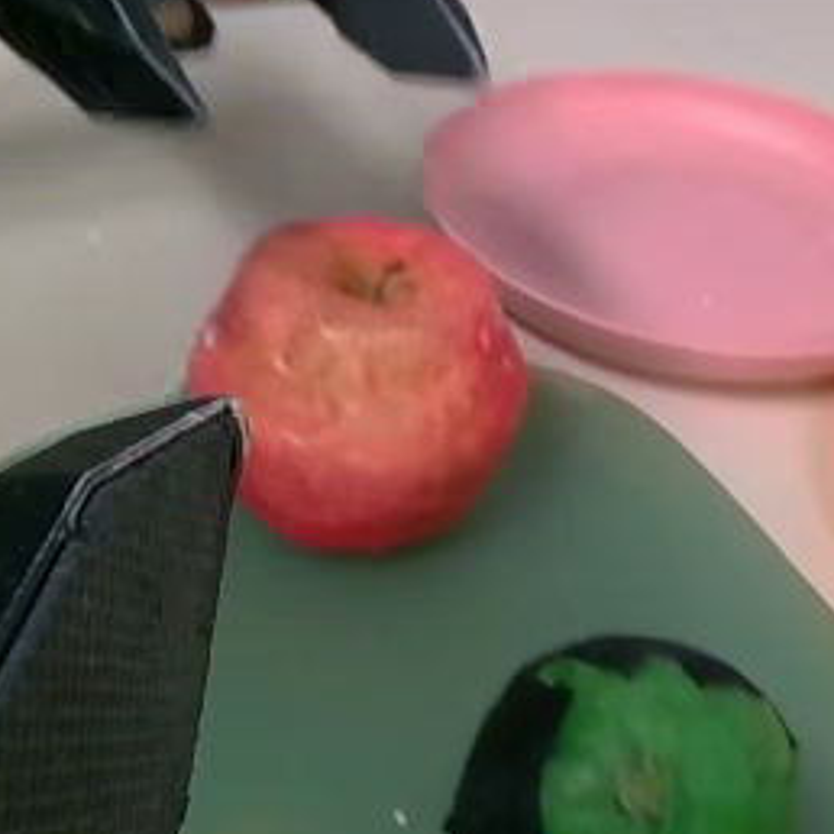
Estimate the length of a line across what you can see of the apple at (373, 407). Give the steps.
True size: about 8.0 cm
Edge pixels: (292, 225), (430, 535)
Size in pixels = sqrt((430 - 292)^2 + (535 - 225)^2) = 339 px
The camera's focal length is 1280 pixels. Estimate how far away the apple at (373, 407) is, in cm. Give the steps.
Distance = focal length * true size / size in pixels = 1280 * 8.0 / 339 = 30.2 cm
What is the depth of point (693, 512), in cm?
34.8
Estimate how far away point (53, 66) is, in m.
0.298
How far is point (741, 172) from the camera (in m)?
0.506
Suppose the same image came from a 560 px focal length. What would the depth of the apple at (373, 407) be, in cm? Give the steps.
Distance = focal length * true size / size in pixels = 560 * 8.0 / 339 = 13.2 cm
